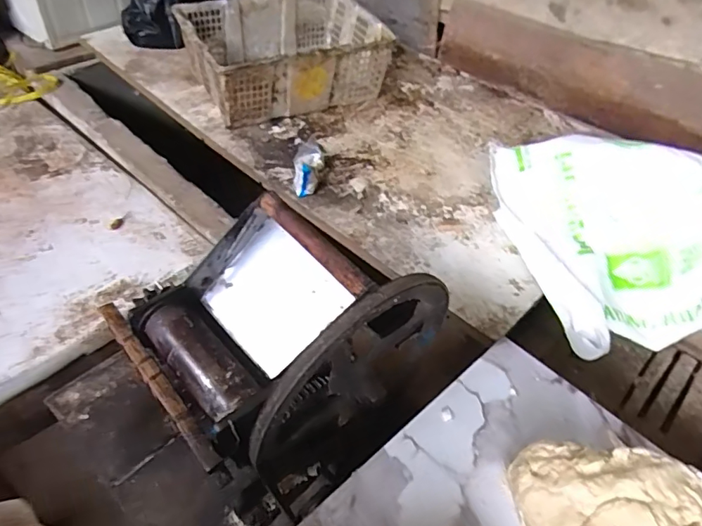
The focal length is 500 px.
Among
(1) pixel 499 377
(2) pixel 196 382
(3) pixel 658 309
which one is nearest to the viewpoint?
(2) pixel 196 382

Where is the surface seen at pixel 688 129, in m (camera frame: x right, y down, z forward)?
(0.813, -0.321, 1.267)

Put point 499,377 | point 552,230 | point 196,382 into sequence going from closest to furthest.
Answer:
point 196,382, point 499,377, point 552,230

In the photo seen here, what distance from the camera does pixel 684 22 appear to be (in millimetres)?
1174

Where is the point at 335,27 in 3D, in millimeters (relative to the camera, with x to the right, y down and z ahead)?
(-47, -685, 1465)

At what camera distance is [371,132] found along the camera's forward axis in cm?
123.2

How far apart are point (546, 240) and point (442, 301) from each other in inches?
17.62

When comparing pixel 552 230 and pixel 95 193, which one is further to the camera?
pixel 95 193

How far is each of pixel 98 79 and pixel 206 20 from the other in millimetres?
352

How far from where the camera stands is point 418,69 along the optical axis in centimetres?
150.4

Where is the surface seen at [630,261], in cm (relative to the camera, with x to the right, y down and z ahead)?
(47.3, -0.2, 88.1)

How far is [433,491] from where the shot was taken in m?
0.45

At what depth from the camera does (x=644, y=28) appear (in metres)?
1.23

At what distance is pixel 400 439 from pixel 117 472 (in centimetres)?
40.4

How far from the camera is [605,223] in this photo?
0.90 m

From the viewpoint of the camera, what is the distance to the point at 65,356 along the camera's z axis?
2.531ft

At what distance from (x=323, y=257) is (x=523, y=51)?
117.6 centimetres

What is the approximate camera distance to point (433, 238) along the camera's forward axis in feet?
3.27

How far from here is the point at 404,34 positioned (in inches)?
61.08

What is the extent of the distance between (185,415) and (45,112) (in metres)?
1.11

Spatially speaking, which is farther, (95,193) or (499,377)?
(95,193)

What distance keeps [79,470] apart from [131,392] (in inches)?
4.71
